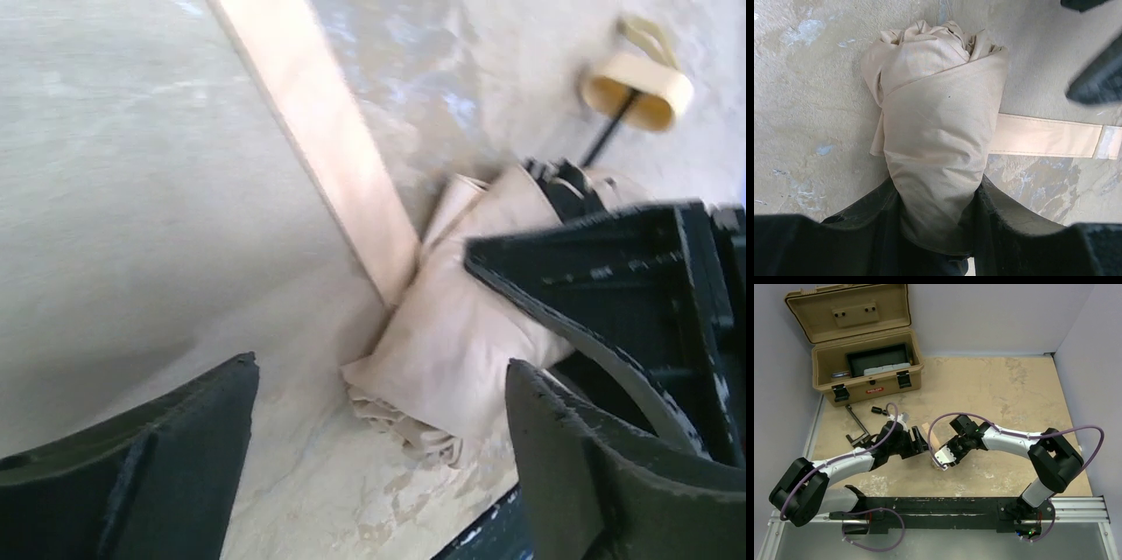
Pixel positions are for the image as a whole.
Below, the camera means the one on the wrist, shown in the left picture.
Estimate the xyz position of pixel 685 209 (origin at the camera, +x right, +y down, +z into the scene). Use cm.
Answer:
(10.9, -2.5, 16.7)

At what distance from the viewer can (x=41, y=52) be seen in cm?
12.3

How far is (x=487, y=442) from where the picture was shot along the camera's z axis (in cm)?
29.4

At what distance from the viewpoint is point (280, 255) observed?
0.176 metres

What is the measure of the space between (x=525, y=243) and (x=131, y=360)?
14.0 centimetres

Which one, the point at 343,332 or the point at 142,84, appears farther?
the point at 343,332

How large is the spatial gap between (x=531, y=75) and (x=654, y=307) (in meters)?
0.142

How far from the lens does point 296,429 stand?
0.646 feet

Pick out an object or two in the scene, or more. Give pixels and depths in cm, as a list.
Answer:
- pale handle [637,88]: 26.5 cm
- strap [316,130]: 17.5 cm

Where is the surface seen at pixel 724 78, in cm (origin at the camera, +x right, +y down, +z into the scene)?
(33.7, -19.3, 45.4)

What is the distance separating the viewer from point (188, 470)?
10.0cm

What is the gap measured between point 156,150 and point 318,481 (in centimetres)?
14.2

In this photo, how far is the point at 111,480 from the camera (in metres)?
0.074

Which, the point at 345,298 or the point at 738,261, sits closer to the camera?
the point at 738,261

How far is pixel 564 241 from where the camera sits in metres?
0.186

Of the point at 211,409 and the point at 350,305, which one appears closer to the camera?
the point at 211,409

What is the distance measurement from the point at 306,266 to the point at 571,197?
106mm

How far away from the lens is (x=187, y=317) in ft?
0.522
